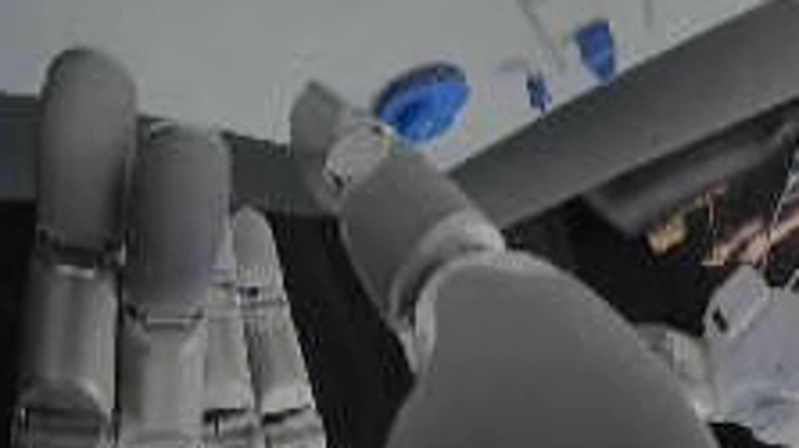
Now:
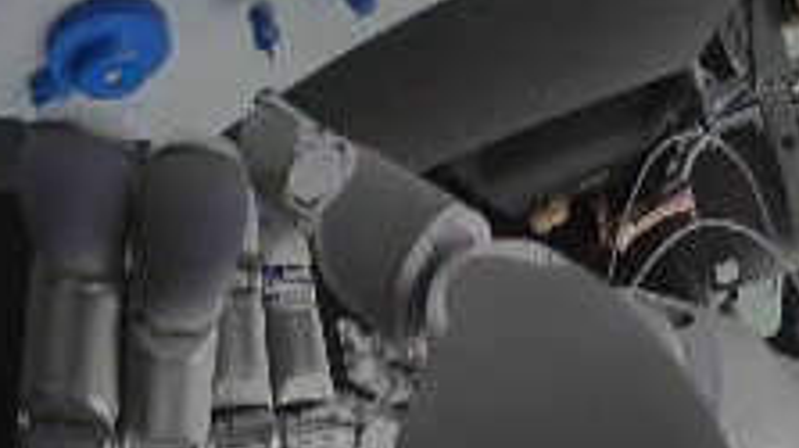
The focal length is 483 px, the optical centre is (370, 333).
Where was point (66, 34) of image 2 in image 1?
[398, 95]
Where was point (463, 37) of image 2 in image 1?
[647, 87]
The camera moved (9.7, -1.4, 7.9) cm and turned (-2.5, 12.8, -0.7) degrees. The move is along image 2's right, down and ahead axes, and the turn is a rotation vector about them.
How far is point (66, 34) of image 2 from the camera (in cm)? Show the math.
Match in image 1: (398, 95)
Lens distortion: too large to triangulate
Depth ~ 17.3 cm
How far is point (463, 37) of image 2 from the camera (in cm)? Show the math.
Match in image 1: (647, 87)
Lens distortion: too large to triangulate
Depth ~ 35.1 cm
